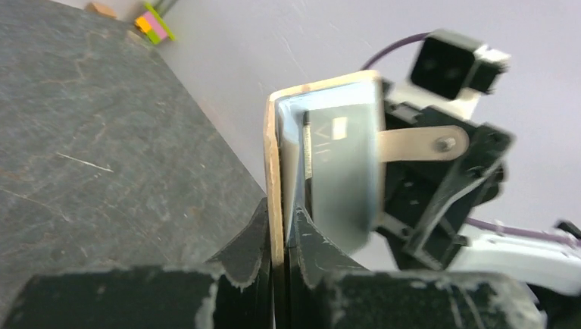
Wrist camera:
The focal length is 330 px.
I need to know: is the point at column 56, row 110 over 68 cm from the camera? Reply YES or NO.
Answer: NO
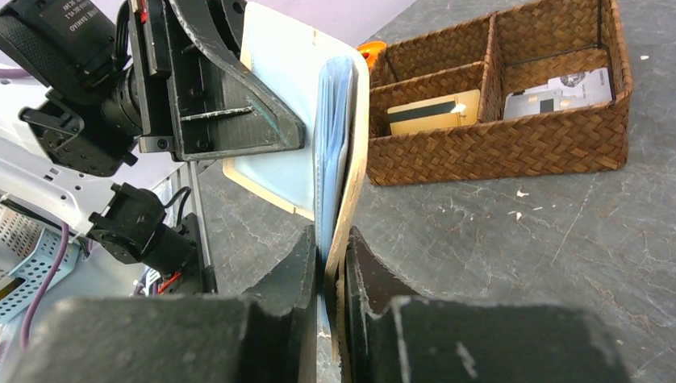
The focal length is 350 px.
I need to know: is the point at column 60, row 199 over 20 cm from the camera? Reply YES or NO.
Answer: YES
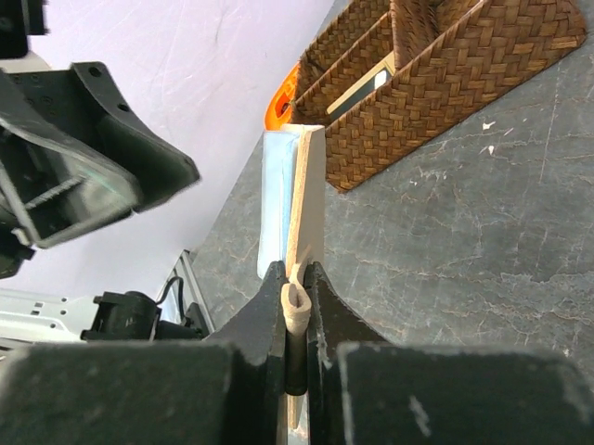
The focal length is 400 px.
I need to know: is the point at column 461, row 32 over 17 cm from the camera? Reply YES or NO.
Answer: YES
